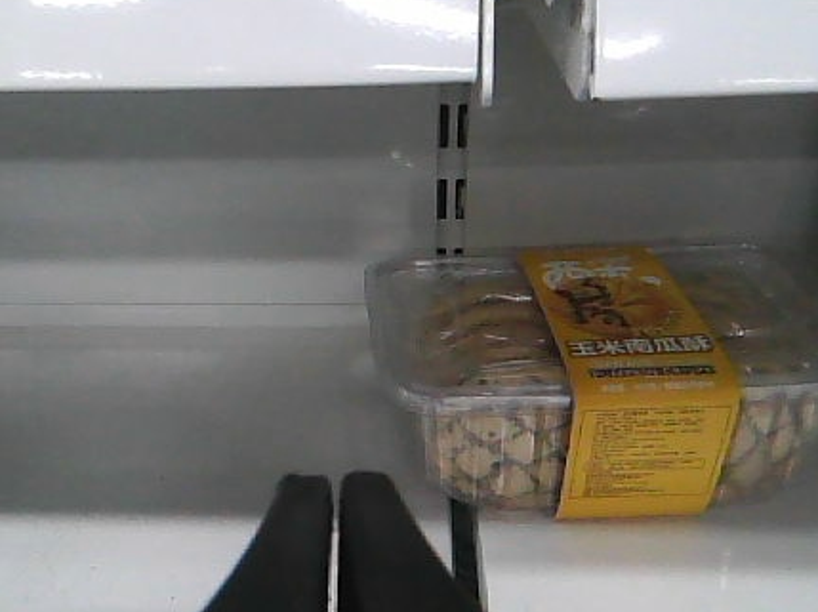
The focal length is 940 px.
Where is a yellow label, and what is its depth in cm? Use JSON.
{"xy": [653, 380], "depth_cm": 40.6}
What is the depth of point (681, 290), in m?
0.477
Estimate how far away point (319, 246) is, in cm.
62.5
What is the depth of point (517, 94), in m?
0.562
